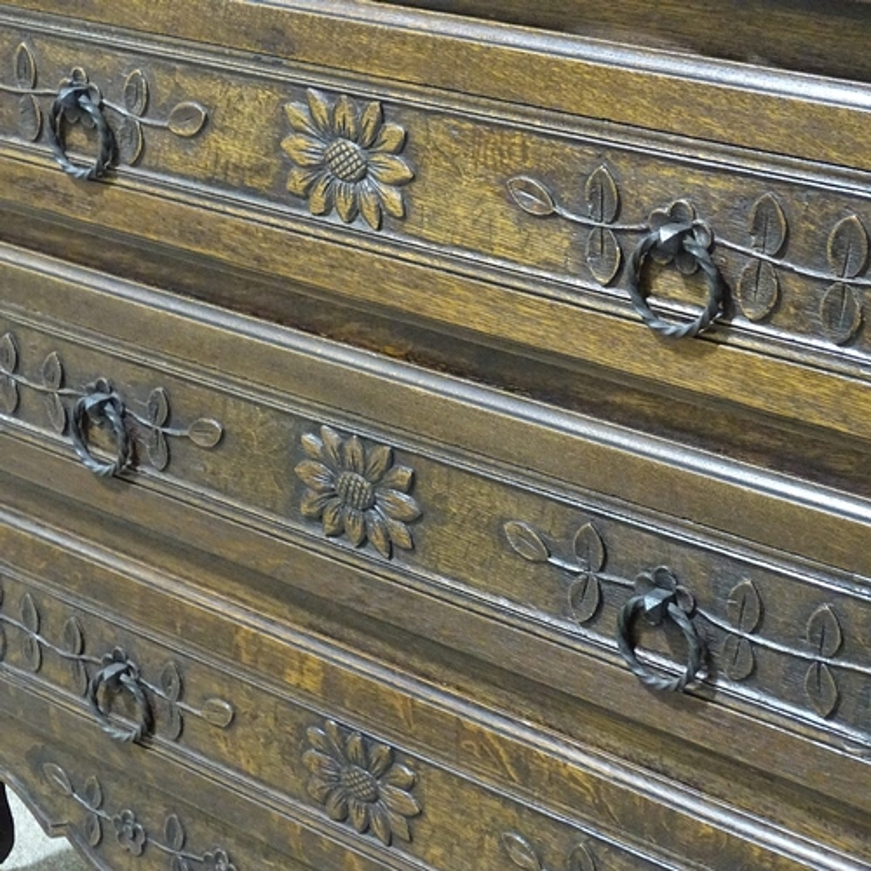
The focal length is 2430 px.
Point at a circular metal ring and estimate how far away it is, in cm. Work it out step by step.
Position in the image: (702, 263)
Opposite edges: (657, 230), (695, 335)
Size in pixels = √((695 − 657)² + (335 − 230)²) = 112 px
Actual size ≈ 6.1 cm
Depth = focal length × actual size / size in pixels = 2430 × 6.1 / 112 = 132.3 cm
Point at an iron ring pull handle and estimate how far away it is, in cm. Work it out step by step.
Position in the image: (657, 615)
Opposite edges: (654, 572), (669, 690)
Size in pixels = √((669 − 654)² + (690 − 572)²) = 119 px
Actual size ≈ 7.0 cm
Depth = focal length × actual size / size in pixels = 2430 × 7.0 / 119 = 142.9 cm
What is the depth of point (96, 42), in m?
1.56
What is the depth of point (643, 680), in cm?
145.2
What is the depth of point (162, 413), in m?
1.67
